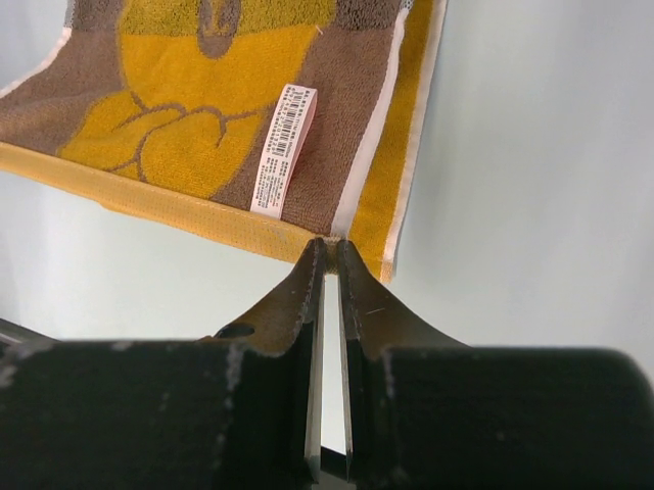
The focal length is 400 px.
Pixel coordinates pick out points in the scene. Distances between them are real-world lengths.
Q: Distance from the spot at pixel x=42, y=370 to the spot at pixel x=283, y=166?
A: About 0.154 m
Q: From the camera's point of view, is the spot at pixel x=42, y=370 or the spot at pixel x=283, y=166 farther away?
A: The spot at pixel x=283, y=166
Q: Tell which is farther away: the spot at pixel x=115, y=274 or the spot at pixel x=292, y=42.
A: The spot at pixel x=115, y=274
